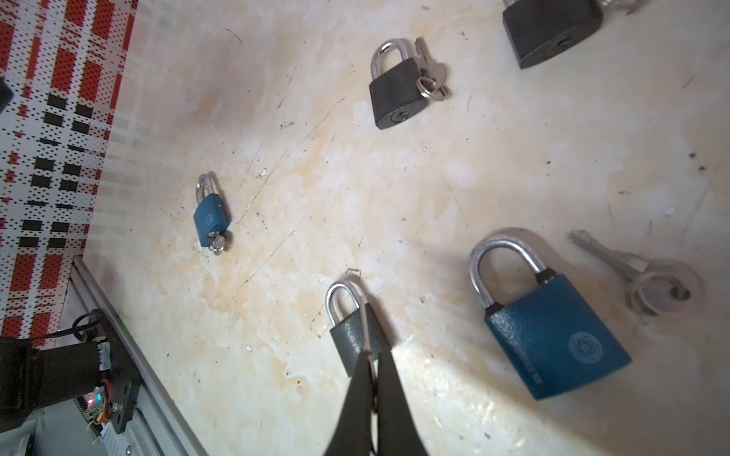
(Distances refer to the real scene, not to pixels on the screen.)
Euclidean the point at x=348, y=188–the point at x=398, y=319 - 3.4 in
far object the point at x=202, y=100 vs the point at x=672, y=210 - The point at x=202, y=100
estimated 3D distance, the point at x=603, y=98 to the point at x=202, y=100 - 14.5 in
estimated 3D distance, the point at x=643, y=66 to the point at x=672, y=210 - 2.2 in
estimated depth of the point at x=348, y=188 - 7.0 in
